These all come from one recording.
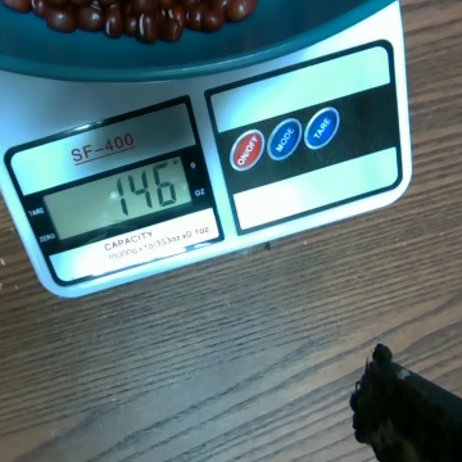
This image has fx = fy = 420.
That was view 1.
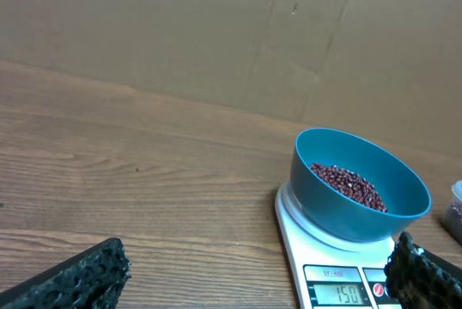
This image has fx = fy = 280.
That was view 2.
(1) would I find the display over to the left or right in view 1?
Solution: left
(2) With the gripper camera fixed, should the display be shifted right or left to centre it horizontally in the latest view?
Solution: left
